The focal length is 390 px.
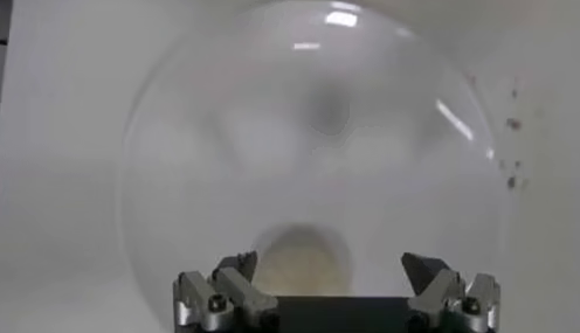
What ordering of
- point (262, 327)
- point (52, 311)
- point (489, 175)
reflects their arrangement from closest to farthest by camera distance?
point (262, 327), point (52, 311), point (489, 175)

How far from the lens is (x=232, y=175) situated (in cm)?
32.2

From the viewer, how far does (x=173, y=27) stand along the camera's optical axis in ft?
1.087

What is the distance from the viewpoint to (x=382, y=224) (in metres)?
0.332

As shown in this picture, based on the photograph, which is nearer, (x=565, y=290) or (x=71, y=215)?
(x=71, y=215)

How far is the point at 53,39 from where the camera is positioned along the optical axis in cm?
31.9

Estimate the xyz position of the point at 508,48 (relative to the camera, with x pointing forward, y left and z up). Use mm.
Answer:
(361, -210, 114)

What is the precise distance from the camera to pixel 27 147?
30.8cm

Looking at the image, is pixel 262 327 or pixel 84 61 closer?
pixel 262 327

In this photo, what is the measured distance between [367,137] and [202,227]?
0.519ft

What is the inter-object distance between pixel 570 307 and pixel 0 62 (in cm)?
102.8

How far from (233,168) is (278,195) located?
4.4cm

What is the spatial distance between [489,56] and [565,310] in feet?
0.821

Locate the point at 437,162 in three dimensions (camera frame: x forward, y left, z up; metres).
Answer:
(0.339, -0.132, 0.003)

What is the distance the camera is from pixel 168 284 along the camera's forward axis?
0.308 meters

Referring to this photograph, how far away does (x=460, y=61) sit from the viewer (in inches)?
13.99

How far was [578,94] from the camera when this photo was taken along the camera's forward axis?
14.36 inches

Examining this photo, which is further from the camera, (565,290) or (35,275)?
(565,290)

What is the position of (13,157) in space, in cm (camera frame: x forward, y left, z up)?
(30.7, 21.1, 0.7)

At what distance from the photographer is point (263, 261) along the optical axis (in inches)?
12.56

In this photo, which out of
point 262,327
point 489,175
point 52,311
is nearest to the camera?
point 262,327

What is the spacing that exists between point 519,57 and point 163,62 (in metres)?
0.329

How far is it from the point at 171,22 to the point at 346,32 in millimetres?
148
